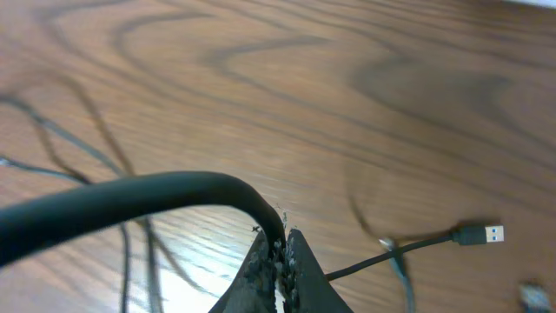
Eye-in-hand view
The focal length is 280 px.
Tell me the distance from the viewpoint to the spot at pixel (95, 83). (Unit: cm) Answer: 28.0 centimetres
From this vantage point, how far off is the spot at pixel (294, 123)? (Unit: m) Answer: 0.245 metres
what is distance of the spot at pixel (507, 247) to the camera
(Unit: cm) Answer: 21.0 centimetres
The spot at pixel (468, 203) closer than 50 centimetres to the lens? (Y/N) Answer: Y
